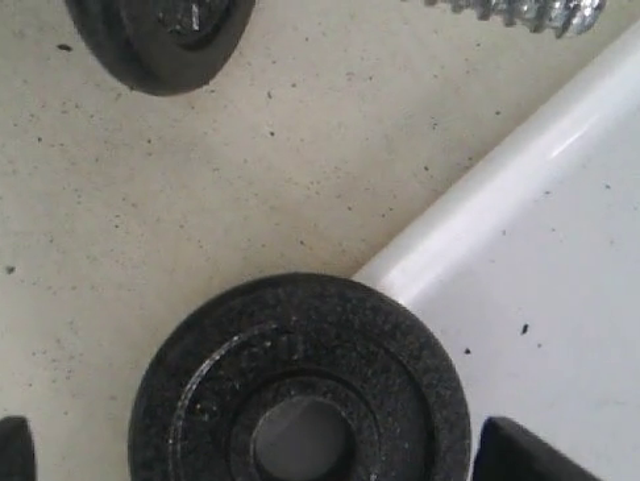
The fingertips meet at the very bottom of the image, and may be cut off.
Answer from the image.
Question: Out of the plate located at (x=299, y=442) and the tray located at (x=632, y=264), which is closer to the end effector?
Answer: The plate

